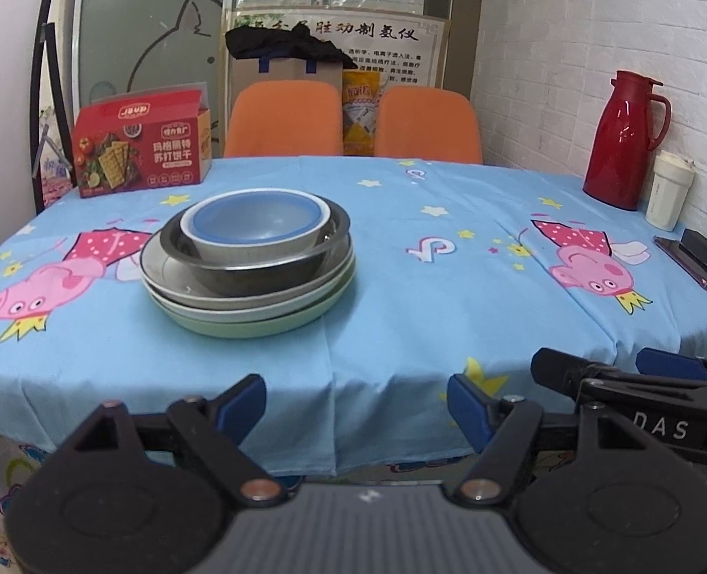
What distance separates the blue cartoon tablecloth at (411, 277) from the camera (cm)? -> roughly 33.2 cm
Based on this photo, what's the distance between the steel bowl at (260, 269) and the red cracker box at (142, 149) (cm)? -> roughly 42.6 cm
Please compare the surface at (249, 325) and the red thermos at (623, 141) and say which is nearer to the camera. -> the surface at (249, 325)
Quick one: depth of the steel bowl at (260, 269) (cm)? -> roughly 22.7 cm
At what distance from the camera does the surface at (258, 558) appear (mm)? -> roughly 43 mm
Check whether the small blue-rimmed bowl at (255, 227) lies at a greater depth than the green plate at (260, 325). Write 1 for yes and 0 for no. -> 1
